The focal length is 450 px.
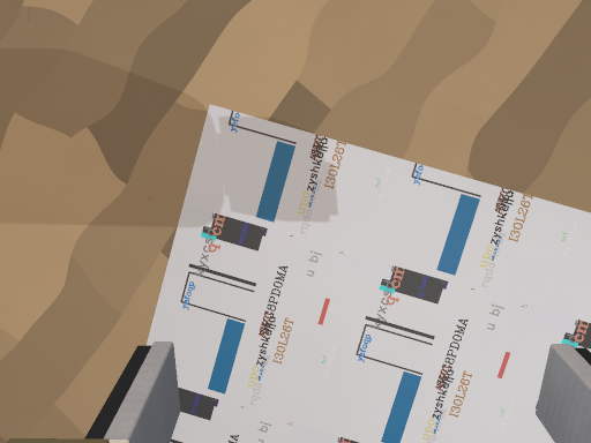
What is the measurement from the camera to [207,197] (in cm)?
27.0

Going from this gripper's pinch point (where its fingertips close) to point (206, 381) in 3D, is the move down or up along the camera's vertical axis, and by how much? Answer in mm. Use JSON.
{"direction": "down", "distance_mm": 55}

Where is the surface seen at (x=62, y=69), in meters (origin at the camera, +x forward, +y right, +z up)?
(0.268, -0.139, 0.091)

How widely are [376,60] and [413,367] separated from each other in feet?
0.600

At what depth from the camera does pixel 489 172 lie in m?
0.260

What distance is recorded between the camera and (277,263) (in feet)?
0.888

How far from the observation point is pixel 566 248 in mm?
261

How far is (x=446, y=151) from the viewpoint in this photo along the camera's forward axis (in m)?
0.260

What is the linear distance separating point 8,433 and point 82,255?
128 mm

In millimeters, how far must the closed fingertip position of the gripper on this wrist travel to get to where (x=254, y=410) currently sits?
173

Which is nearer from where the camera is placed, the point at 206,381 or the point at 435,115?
the point at 435,115

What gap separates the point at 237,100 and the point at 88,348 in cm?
18.0

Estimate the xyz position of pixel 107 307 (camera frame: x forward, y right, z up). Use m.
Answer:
(0.279, -0.117, -0.053)

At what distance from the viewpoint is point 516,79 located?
0.255 m

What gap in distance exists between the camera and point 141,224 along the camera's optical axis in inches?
10.77

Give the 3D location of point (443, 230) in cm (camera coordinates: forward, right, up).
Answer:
(26.4, 8.7, -0.5)

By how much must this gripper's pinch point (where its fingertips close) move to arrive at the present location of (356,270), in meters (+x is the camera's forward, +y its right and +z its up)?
(0.140, 0.018, 0.015)

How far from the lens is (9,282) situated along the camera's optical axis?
281 millimetres

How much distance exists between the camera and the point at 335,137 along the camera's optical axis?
0.263 metres

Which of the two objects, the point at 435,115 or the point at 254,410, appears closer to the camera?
the point at 435,115

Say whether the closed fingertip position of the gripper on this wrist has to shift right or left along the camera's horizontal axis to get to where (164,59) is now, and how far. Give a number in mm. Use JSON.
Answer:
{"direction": "left", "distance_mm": 95}

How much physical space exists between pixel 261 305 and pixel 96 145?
13.9 centimetres

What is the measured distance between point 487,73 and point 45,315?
0.995 ft

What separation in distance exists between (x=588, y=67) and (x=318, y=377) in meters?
0.238
